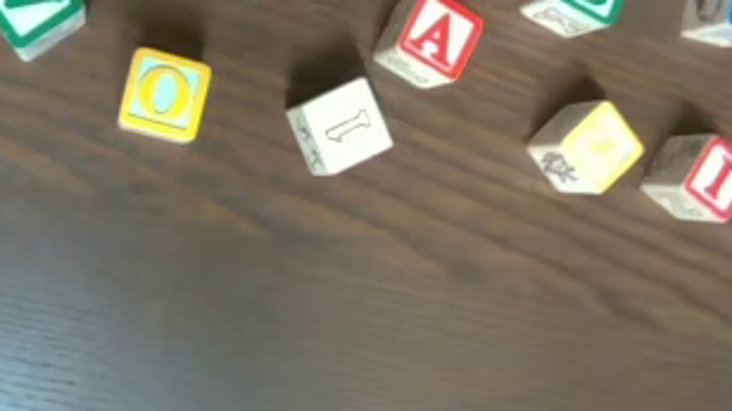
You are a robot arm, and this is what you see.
<question>Is the red-lettered block located at (431, 39) narrow enough for fingers limited to a 0.06 m opening? True or false?</question>
<answer>true</answer>
<question>If the red-lettered block located at (431, 39) were picked up and set down at the yellow-faced cube located at (165, 79), which way would it have moved across the image: left or right?</question>
<answer>left</answer>
<question>With the gripper camera view in mind, would the yellow-faced cube located at (165, 79) be wider than 0.01 m? True or false?</question>
<answer>true</answer>
